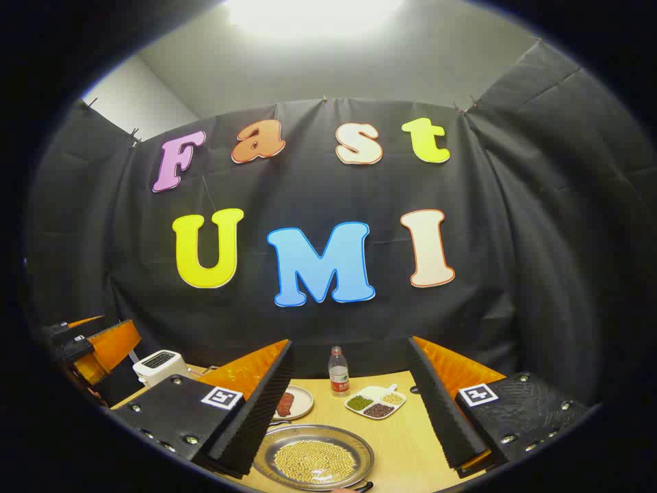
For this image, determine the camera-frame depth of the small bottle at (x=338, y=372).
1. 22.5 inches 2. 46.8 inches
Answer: 1.
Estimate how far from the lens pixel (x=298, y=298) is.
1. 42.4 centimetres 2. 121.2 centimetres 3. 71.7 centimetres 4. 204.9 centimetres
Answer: 3.
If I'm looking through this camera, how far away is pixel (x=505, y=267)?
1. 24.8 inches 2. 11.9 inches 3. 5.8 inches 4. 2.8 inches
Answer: 1.
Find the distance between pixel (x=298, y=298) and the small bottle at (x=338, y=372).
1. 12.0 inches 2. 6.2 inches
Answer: 1.
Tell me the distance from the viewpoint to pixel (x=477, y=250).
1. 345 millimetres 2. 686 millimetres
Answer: 2.
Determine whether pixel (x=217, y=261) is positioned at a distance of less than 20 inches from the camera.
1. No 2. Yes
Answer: 1.
